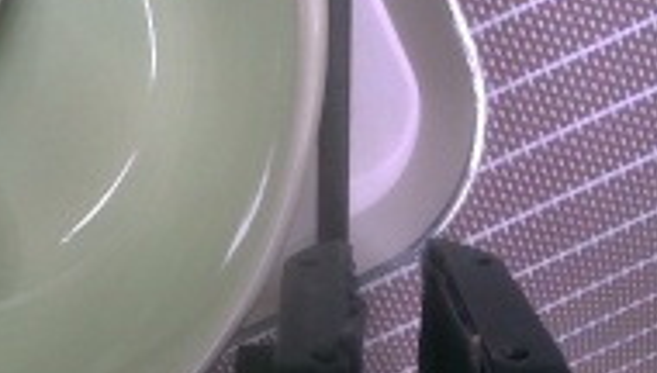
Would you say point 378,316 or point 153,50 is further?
point 378,316

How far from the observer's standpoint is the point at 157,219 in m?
0.13

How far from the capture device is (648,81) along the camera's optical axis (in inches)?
6.04

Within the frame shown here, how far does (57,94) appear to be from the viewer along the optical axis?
0.439 feet

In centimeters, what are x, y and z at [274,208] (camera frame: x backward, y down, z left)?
(-8.4, 0.3, 0.6)

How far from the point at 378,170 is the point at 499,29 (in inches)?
1.42

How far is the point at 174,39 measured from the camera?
0.429 feet

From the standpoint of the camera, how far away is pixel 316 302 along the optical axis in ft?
0.28

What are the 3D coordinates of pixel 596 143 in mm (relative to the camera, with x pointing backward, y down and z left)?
(-155, -9, -54)

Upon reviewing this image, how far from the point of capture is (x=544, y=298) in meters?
0.17

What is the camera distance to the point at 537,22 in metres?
0.15

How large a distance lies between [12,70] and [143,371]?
6.6cm

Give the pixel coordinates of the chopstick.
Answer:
(333, 46)

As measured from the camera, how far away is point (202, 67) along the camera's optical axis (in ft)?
0.41

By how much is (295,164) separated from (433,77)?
0.239 ft

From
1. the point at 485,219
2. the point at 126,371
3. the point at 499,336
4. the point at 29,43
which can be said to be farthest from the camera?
the point at 485,219

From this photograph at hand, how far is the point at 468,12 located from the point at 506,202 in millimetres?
39

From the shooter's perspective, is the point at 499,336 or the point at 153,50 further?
the point at 153,50
